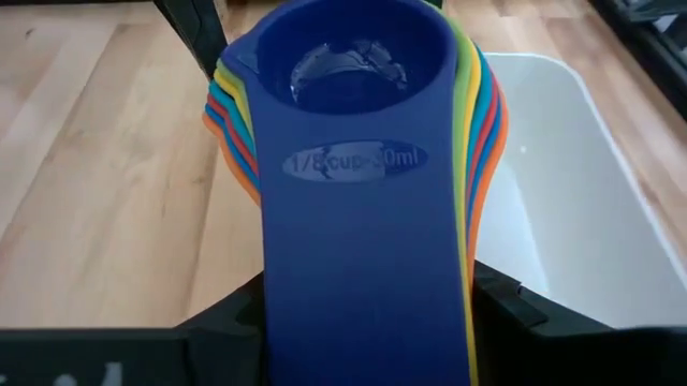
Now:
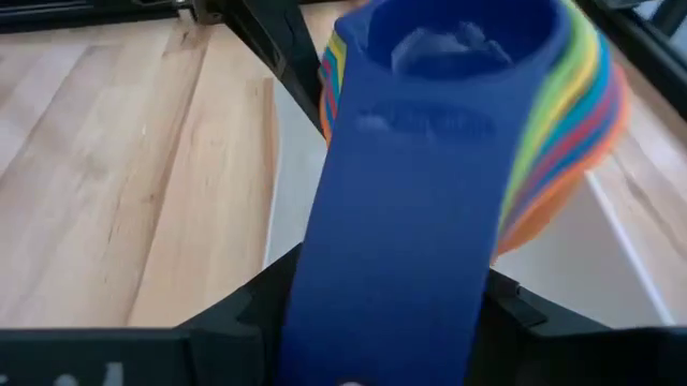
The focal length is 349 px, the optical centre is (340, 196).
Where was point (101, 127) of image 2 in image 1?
[142, 107]
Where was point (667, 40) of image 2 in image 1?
[678, 49]
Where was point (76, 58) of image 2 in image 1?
[109, 36]
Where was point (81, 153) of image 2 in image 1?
[125, 133]
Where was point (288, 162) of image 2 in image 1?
hidden
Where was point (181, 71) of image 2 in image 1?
hidden
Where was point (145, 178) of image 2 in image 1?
[192, 161]
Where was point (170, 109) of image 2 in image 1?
hidden
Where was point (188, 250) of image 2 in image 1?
[241, 231]
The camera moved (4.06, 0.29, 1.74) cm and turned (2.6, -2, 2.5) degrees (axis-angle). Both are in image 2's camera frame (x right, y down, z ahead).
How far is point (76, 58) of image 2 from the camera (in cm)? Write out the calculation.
Match in image 1: (109, 36)
Lens distortion: small
Corrected for the turn = (109, 36) rotated by (-2.6, 2, -2.5) degrees = (124, 68)
Shift in x = 124 - 76 = 48 px
Pixels from centre = 124 - 340 = -216 px
Depth = (focal length * move right - pixels from centre * move ahead) / shift = (349 * 4.06 - (-216) * 1.74) / 48 = (1416.94 - (-375.84)) / 48 = 1792.78 / 48 = 37.3 cm
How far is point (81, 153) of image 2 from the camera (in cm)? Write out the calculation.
Match in image 1: (125, 133)
Lens distortion: small
Corrected for the turn = (125, 133) rotated by (-2.6, 2, -2.5) degrees = (141, 159)
Shift in x = 141 - 81 = 60 px
Pixels from centre = 141 - 340 = -199 px
Depth = (focal length * move right - pixels from centre * move ahead) / shift = (349 * 4.06 - (-199) * 1.74) / 60 = (1416.94 - (-346.26)) / 60 = 1763.2 / 60 = 29.4 cm
